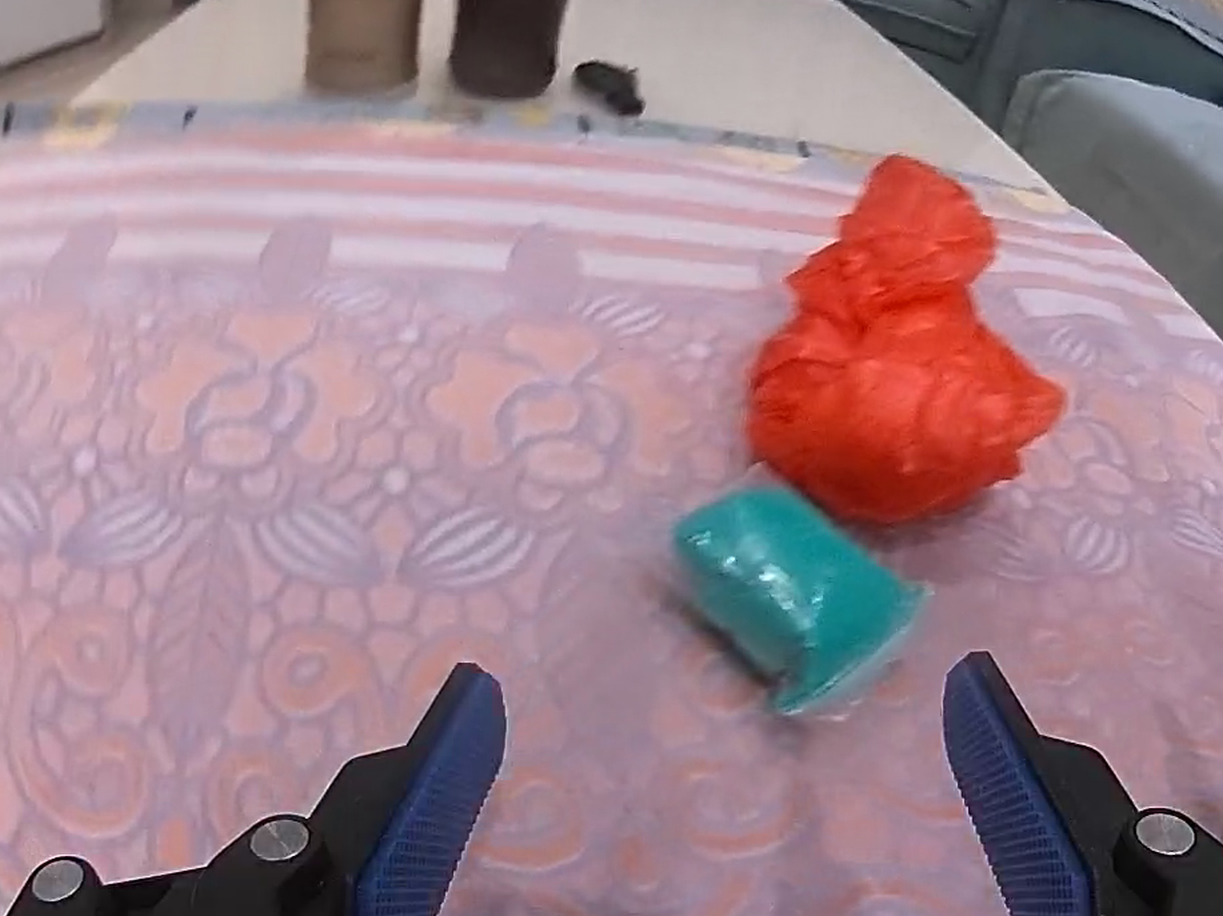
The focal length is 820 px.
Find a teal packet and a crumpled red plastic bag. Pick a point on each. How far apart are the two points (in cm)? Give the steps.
Teal packet: at (791, 586), depth ≈ 18.8 cm
Crumpled red plastic bag: at (896, 358), depth ≈ 22.7 cm
Offset across the image ≈ 6.7 cm
Depth offset = 22.7 - 18.8 = 3.9 cm
Total distance = sqrt(offset across the image^2 + depth offset^2) = sqrt(6.7^2 + 3.9^2) = 7.8 cm
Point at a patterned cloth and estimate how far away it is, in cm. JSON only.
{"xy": [192, 451], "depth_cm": 20.1}
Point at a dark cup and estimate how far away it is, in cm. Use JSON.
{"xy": [507, 12], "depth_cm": 40.7}
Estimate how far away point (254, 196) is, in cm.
30.2
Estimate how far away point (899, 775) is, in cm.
18.6
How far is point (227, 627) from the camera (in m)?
0.17
